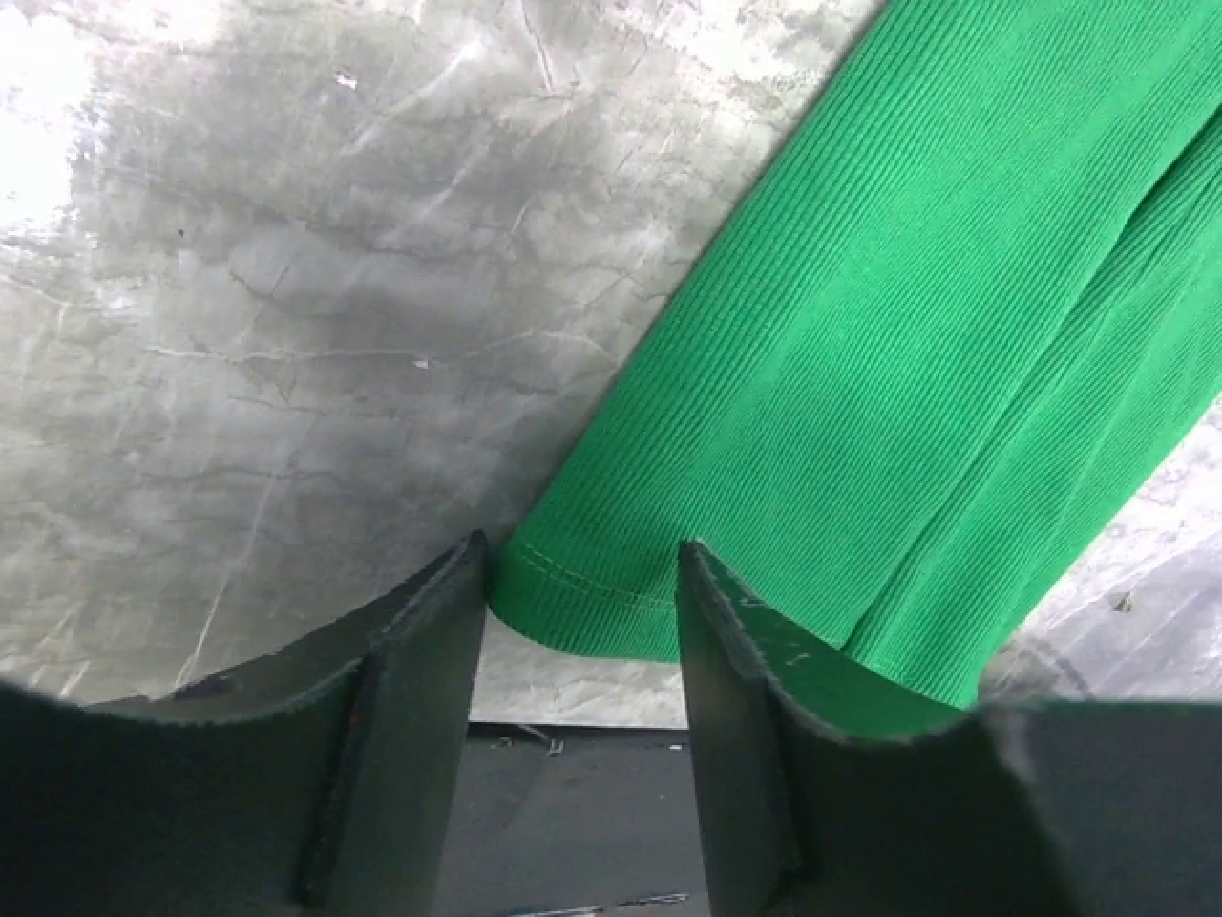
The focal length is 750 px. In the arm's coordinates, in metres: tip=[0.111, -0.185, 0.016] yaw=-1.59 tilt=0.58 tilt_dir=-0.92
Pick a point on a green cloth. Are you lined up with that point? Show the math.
Green cloth: at (944, 339)
Where the gripper would land: (578, 552)
Error right in the picture ≈ 0.086 m
Error up in the picture ≈ 0.032 m
Picture right, in the arm's axes = (cos(yaw), sin(yaw)) = (cos(-1.59), sin(-1.59)) = (-0.019, -1.000)
Picture up, in the arm's axes = (-sin(yaw), cos(yaw)) = (1.000, -0.019)
Move = error right × picture right + error up × picture up = 0.086 × (-0.019, -1.000) + 0.032 × (1.000, -0.019) = (0.030, -0.087) m
Target = tip + move = (0.111, -0.185) + (0.030, -0.087) = (0.141, -0.272) m
Distance to move = √(0.030² + (-0.087)²) = 0.092 m
Lined up (within 0.02 m)? 0.092 ≥ 0.02, so no
